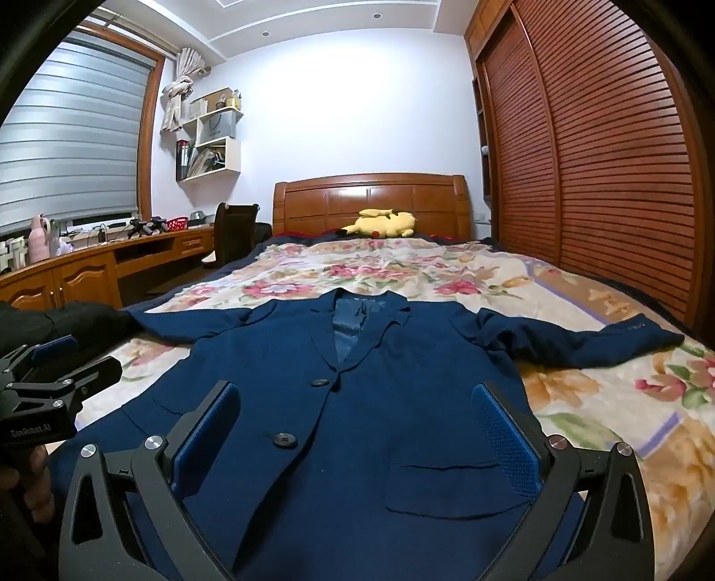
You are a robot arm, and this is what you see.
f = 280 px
1. From where this photo was taken, how far away is the surface at <313, 491>? Give it in m.
0.17 m.
2. From where this photo was taken, how far away is the surface at <404, 89>? Give it in m.
1.65 m.
3. From where this photo was taken, how far away is the surface at <317, 527>? Give it in m.
0.14 m.
4. From where this photo was taken, how far away is the surface at <197, 155>? Give it in m.
1.80 m.
5. From where this photo was taken, how far away is the surface at <417, 135>? Give it in m.
1.76 m.
6. From where this photo was taken, how far away is the surface at <411, 254>? Give it in m.
1.32 m.
7. Quick one: depth of the surface at <245, 213>? Give it in m.
1.52 m.
